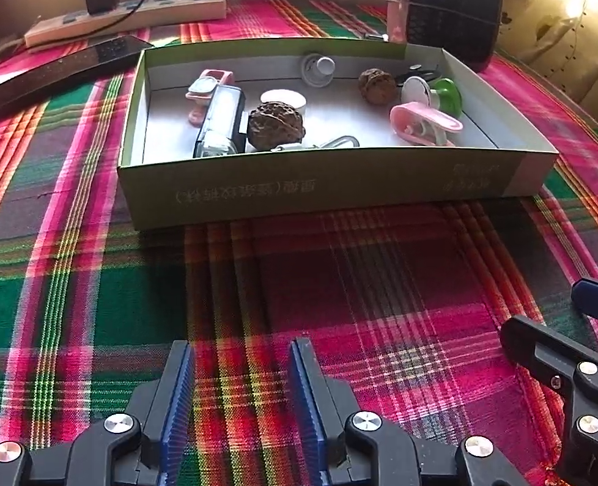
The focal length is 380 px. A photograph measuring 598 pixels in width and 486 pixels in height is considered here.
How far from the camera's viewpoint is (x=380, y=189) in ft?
0.565

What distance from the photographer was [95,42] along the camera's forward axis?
34.5cm

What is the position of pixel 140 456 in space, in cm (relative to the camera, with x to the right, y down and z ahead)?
(-3.2, 4.6, 6.6)

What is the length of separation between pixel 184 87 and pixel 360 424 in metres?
0.249

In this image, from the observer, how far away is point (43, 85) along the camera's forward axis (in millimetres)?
238

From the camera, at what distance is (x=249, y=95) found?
24.6cm

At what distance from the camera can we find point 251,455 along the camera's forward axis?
4.14 inches

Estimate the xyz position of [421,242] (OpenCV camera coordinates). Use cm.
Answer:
(5.9, -0.1, 17.4)

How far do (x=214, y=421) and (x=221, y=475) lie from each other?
1.9 cm

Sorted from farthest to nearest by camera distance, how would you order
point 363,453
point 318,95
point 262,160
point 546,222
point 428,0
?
point 428,0 > point 318,95 > point 546,222 > point 262,160 > point 363,453

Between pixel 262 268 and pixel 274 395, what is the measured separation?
54 millimetres

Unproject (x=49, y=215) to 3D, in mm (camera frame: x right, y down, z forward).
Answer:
(-126, -15, 161)

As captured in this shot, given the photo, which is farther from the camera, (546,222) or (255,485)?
(546,222)

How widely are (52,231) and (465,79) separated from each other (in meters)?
0.300

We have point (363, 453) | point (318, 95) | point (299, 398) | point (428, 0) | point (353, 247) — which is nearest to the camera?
point (363, 453)

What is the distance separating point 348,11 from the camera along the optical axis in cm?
46.6

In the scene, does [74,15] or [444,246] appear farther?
[74,15]

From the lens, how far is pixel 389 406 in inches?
4.76

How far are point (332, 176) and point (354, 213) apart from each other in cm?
2.8

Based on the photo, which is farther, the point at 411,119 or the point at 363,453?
the point at 411,119

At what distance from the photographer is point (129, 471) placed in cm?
6.1

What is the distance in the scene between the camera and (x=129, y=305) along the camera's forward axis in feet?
0.443
